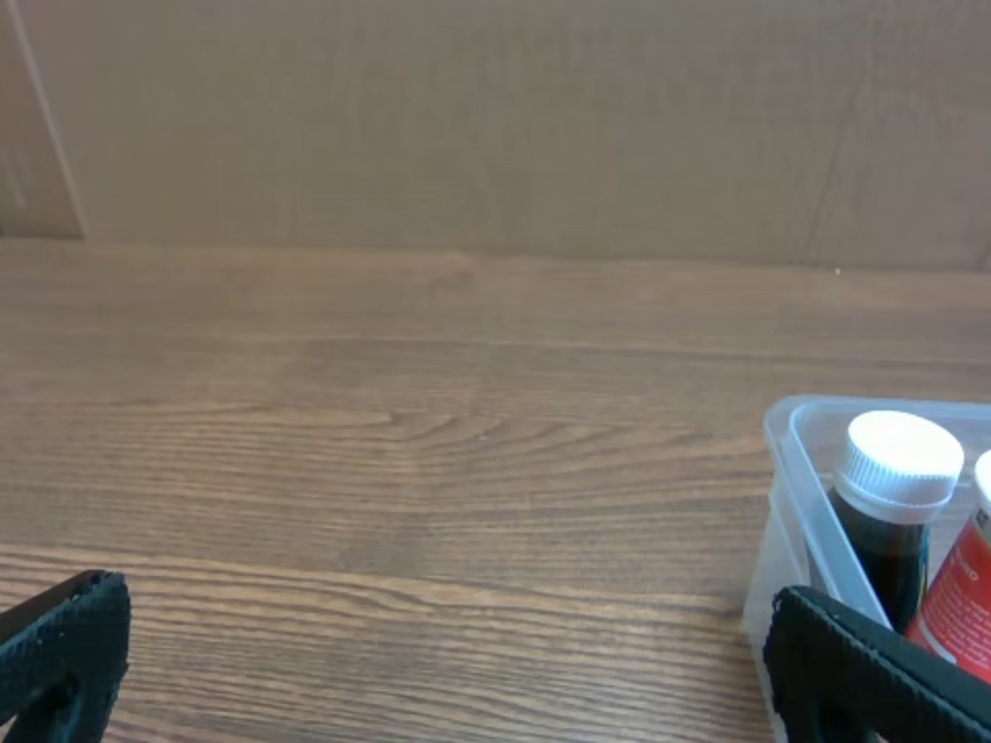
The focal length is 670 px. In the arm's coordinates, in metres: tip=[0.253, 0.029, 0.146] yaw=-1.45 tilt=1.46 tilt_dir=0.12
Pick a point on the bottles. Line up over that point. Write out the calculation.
Bottles: at (892, 496)
Spot straight below the gripper: below the image
Offset right in the image ≈ 0.126 m
Offset up in the image ≈ 0.078 m
Image right, in the arm's axes = (cos(yaw), sin(yaw)) = (cos(-1.45), sin(-1.45)) = (0.121, -0.993)
Image up, in the arm's axes = (-sin(yaw), cos(yaw)) = (0.993, 0.121)
Move = offset right × image right + offset up × image up = 0.126 × (0.121, -0.993) + 0.078 × (0.993, 0.121) = (0.093, -0.116) m
Goal = tip + move = (0.253, 0.029) + (0.093, -0.116) = (0.346, -0.087) m
Distance to move = √(0.093² + (-0.116)²) = 0.149 m
Lined up before the move (within 0.02 m)? 0.149 ≥ 0.02, so no
